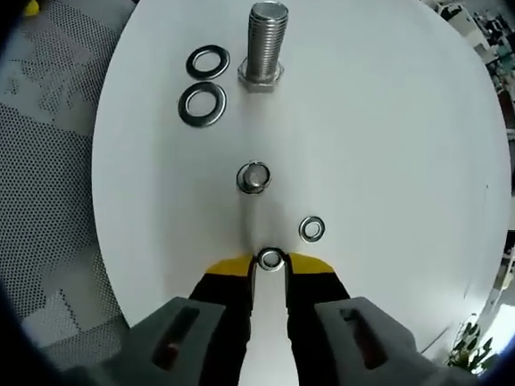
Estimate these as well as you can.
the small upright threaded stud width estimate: 0.023m
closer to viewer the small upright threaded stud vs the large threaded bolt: the large threaded bolt
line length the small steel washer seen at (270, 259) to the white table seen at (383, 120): 0.149m
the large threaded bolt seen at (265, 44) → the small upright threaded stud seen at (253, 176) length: 0.083m
